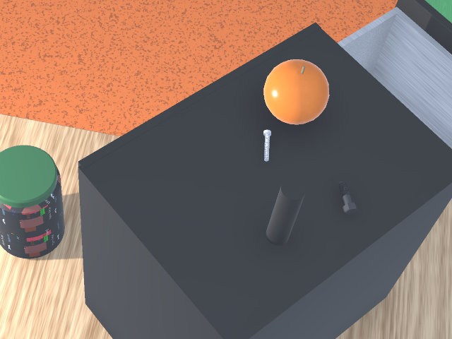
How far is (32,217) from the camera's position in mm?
1028

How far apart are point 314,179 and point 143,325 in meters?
0.251

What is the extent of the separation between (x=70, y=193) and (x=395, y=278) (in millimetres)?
452

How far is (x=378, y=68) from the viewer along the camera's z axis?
3.683 feet

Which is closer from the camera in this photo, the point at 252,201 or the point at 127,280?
the point at 252,201

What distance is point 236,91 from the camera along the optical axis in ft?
2.944

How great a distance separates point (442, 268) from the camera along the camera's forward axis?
3.889ft

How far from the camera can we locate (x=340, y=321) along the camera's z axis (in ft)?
3.398

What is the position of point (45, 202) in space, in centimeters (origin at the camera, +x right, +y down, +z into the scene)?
(-21.6, 3.9, 102.3)

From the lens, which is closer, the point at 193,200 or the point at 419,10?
the point at 193,200

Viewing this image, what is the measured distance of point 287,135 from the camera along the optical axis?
874 millimetres

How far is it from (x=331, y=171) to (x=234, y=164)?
3.87 inches

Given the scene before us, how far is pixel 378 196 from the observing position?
84.7 centimetres

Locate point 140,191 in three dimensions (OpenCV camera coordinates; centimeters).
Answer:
(-8.1, 2.1, 81.8)

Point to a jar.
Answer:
(30,202)

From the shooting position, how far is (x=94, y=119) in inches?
85.22

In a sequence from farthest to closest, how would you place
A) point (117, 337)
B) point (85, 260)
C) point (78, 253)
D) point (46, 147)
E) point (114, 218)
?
point (46, 147) → point (78, 253) → point (117, 337) → point (85, 260) → point (114, 218)

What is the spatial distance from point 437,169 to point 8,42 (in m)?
1.637
